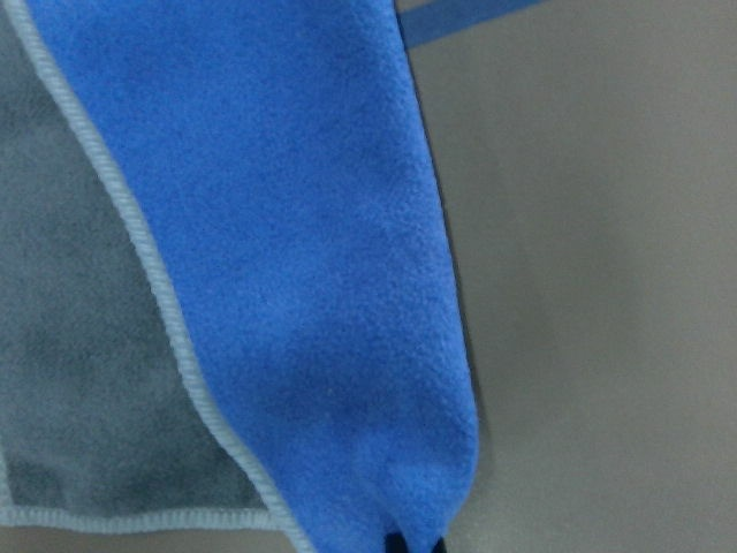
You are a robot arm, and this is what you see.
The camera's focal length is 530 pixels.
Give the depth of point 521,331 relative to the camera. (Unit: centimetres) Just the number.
16.4
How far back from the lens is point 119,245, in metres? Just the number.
0.172
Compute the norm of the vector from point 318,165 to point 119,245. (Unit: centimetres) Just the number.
7.1
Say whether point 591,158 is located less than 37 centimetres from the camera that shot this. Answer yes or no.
Yes.
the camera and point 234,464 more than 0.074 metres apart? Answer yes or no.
Yes.
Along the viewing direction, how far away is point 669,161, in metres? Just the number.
0.156
